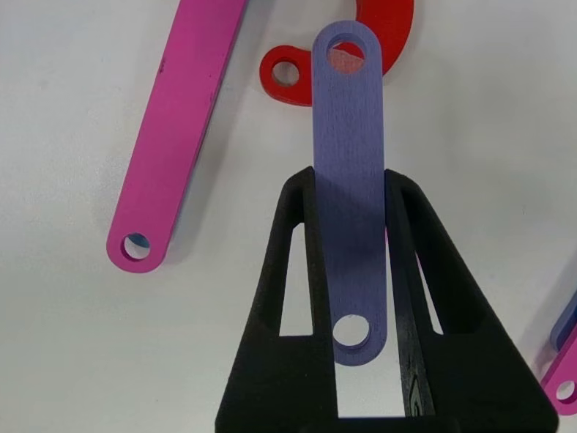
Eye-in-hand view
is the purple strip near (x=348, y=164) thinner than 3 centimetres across yes
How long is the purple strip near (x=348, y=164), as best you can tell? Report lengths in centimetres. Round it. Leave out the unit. 9
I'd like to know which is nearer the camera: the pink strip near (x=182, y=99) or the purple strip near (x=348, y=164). purple strip
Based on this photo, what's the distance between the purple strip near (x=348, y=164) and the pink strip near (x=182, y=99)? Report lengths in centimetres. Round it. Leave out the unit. 7
